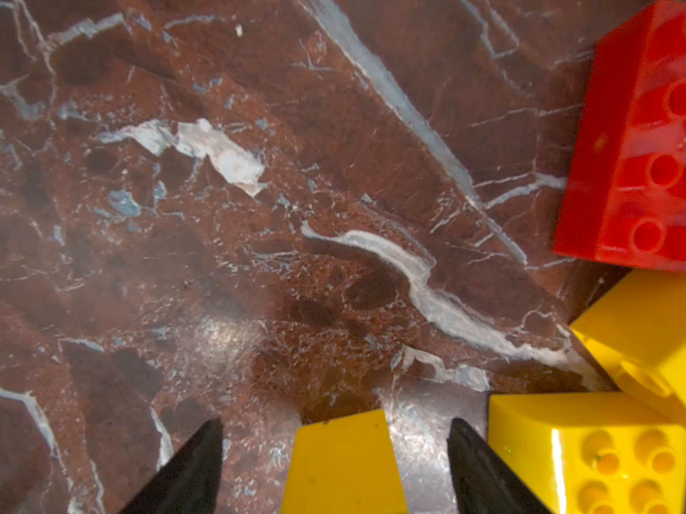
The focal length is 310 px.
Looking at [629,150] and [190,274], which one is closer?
[629,150]

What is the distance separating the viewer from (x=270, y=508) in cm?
11.7

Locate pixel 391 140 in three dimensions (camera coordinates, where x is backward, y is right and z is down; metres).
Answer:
(-0.102, 0.016, -0.036)

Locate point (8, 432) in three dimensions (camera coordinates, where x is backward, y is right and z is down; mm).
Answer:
(-112, -128, 63)

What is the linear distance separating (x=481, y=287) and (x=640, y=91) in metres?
0.063

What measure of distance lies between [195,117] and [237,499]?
13.2 centimetres

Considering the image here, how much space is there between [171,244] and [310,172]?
2.10 inches

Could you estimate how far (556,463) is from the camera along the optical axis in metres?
0.097

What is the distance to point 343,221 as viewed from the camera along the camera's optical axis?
105 millimetres

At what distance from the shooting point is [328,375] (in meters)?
0.111

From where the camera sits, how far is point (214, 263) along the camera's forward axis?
0.106 metres

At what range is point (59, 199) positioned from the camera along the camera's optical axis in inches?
4.03

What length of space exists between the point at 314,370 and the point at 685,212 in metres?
0.117

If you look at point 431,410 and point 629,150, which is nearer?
point 629,150

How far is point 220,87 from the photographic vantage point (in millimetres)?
99

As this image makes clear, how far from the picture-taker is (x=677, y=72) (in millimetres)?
82

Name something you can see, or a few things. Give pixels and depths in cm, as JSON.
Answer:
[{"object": "small yellow sloped brick", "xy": [343, 475], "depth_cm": 8.5}]
